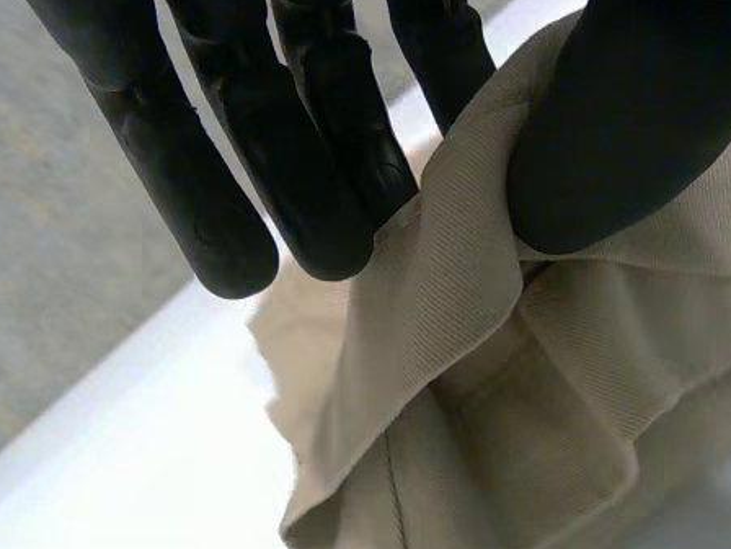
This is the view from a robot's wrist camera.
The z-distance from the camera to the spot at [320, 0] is 5.2 inches.
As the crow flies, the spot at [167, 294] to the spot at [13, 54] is 10.0 inches.
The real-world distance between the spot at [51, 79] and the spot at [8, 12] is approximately 2.4 inches.
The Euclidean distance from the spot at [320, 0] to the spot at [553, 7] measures 21.1 inches.
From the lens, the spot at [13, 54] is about 23.1 inches away.
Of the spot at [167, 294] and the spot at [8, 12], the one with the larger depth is the spot at [167, 294].
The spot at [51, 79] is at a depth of 23.6 inches.
